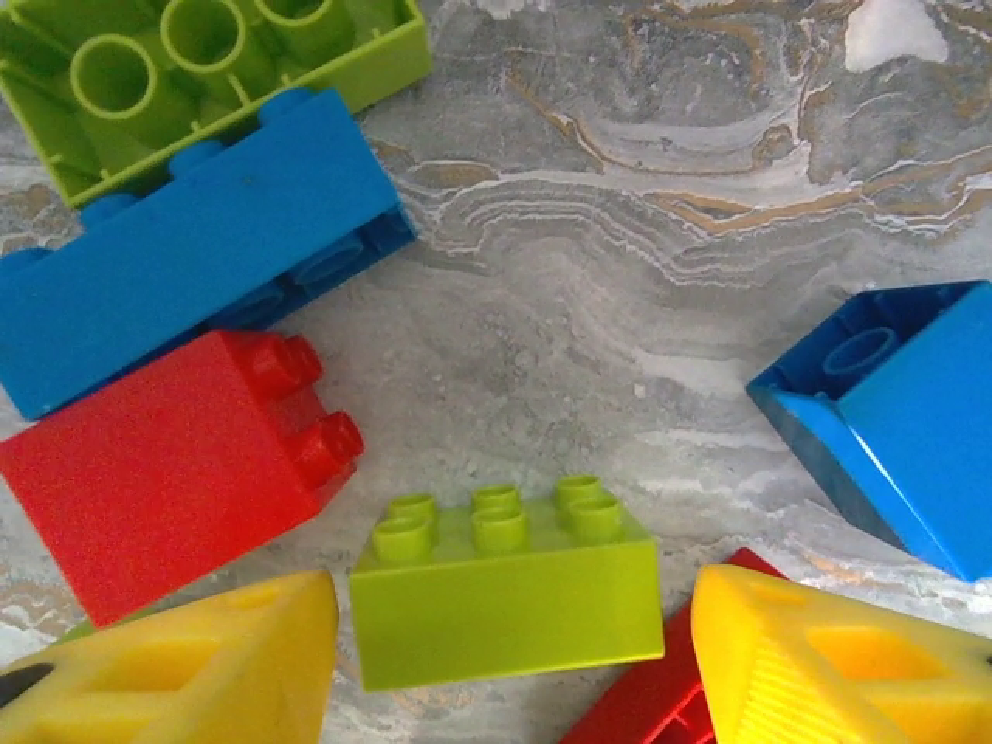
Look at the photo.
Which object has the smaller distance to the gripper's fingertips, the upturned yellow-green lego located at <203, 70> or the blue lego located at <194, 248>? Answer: The blue lego.
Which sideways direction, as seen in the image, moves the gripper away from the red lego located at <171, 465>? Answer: Right.
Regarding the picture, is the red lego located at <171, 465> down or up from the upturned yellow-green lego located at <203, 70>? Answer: Down.
